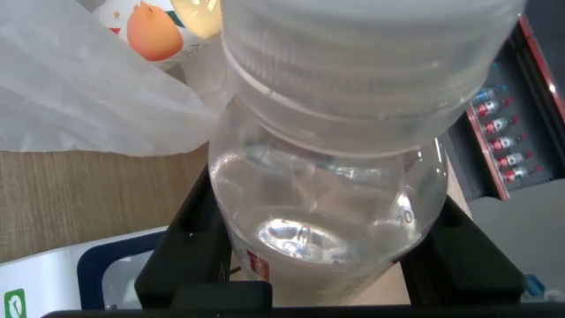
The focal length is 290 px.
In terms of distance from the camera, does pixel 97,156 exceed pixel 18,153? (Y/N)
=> Y
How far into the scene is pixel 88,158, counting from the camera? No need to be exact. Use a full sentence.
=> The estimated depth of pixel 88,158 from the camera is 0.22m.
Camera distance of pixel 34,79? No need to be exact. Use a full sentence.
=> Measured from the camera, pixel 34,79 is 0.19m away.
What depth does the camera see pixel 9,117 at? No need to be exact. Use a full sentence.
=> Pixel 9,117 has a depth from the camera of 0.18m.
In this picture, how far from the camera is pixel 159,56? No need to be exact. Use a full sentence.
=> From the lens, pixel 159,56 is about 0.23m away.
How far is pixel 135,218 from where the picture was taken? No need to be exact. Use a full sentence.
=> Seen from the camera, pixel 135,218 lies at a depth of 0.24m.
